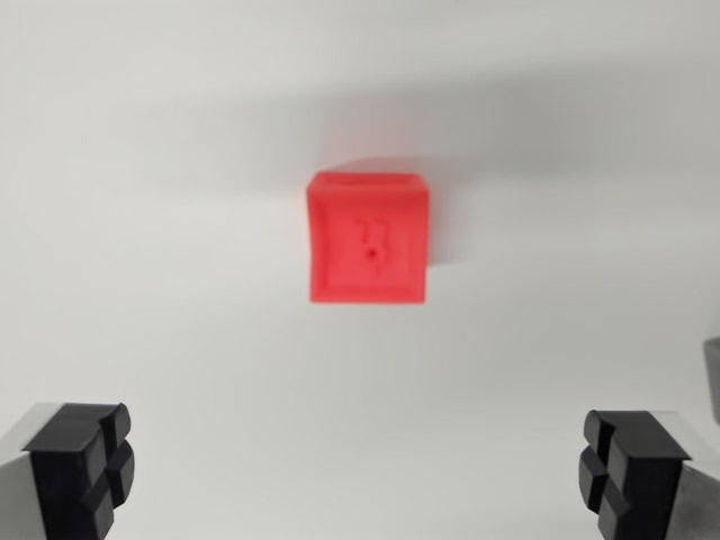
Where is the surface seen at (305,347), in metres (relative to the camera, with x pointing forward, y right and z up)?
(0.325, -0.036, -0.043)

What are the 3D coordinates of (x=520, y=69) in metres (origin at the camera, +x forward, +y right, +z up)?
(0.281, 0.075, 0.099)

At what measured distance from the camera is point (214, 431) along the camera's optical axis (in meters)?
0.342

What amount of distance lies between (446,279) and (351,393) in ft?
0.287

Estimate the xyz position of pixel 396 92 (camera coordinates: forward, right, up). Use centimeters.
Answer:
(28.5, 1.4, 8.9)

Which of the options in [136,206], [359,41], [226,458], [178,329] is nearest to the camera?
[359,41]

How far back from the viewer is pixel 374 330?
0.322 metres

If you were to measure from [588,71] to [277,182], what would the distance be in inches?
6.49

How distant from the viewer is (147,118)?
0.949 feet

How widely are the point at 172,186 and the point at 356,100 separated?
105 millimetres

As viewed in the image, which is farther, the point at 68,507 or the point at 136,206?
the point at 136,206

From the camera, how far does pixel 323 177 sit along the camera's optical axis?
29.0 cm

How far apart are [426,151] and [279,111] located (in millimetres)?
77

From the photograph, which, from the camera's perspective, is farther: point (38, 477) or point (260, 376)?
point (260, 376)

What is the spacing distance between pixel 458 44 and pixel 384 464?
0.240 meters

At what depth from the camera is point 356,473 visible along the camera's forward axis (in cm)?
35.0

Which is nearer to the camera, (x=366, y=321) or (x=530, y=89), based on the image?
(x=530, y=89)

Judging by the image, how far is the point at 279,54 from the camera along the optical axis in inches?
11.02

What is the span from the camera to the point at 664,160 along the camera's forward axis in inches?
11.54

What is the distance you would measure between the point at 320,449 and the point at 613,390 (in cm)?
17.6

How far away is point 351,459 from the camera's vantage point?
0.347m

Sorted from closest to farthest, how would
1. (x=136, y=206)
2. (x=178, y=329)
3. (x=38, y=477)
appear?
(x=38, y=477), (x=136, y=206), (x=178, y=329)

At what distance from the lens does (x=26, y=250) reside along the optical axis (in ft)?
1.017
